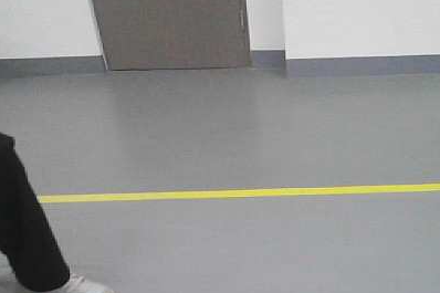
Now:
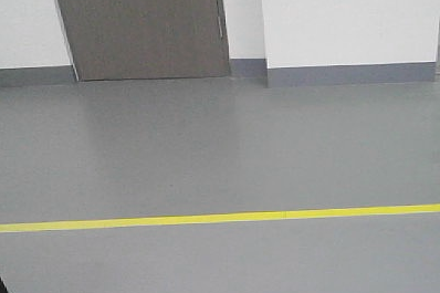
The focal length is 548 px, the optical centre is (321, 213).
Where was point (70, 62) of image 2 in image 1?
[100, 52]
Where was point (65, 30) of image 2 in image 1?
[96, 22]
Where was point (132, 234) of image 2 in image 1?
[161, 206]
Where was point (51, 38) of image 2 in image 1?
[83, 29]
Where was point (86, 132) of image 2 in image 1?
[116, 116]
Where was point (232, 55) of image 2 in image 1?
[253, 47]
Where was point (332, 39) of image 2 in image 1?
[348, 31]
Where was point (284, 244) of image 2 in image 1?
[300, 216]
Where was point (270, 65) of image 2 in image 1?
[288, 56]
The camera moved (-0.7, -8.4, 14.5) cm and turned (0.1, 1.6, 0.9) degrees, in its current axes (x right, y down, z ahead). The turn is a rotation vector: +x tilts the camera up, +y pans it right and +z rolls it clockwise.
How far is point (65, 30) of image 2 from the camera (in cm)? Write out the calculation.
Same point in image 1: (96, 22)
Lens distortion: small
Without the rotation = (96, 22) rotated by (-0.1, -1.6, -0.9) degrees = (75, 24)
Shift in x = 75 - 65 = 10 px
Pixels from centre = 75 - 321 = -246 px
Depth = (focal length × move right - pixels from centre × move ahead) / shift = (548 × (-0.7) - (-246) × 14.5) / 10 = (-383.6 - (-3567)) / 10 = 3183.4 / 10 = 318.3 cm
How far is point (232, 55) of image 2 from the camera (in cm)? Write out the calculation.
Same point in image 1: (253, 47)
Lens distortion: small
Without the rotation = (253, 47) rotated by (-0.1, -1.6, -0.9) degrees = (235, 49)
Shift in y = 49 - 55 = -6 px, too small to triangulate
Depth by eye ≈ 324.3 cm
